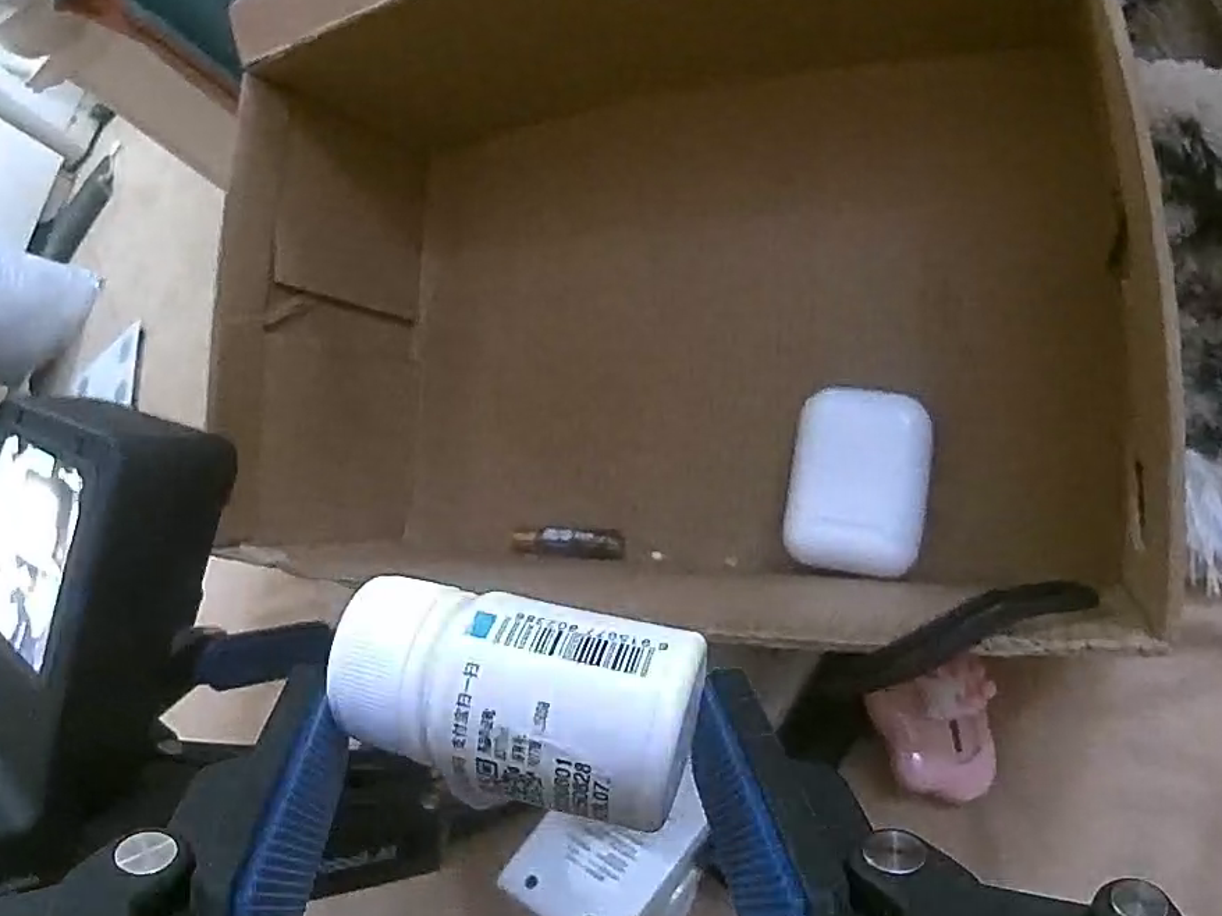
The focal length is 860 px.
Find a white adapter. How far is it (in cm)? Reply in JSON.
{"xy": [600, 895], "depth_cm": 21.0}
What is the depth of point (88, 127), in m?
2.490
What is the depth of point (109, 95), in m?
0.894
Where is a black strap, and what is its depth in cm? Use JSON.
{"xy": [962, 624], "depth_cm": 15.1}
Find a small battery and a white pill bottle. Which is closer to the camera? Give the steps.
Small battery: pixel (572, 540), depth ≈ 30.4 cm
White pill bottle: pixel (517, 707), depth ≈ 9.9 cm
Compare the depths: 9.9 < 30.4
Closer to the camera: white pill bottle
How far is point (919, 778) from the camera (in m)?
0.205
